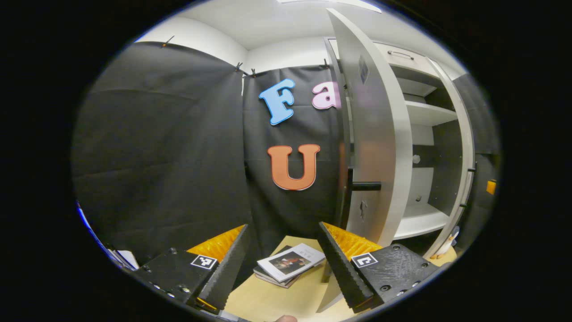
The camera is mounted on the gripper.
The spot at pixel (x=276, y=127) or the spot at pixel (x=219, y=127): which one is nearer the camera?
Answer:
spot at pixel (x=219, y=127)
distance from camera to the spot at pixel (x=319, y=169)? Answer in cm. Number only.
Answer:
87.5
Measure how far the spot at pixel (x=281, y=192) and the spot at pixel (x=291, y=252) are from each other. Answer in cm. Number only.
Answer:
46.4
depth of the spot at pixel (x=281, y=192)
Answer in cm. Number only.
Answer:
95.2
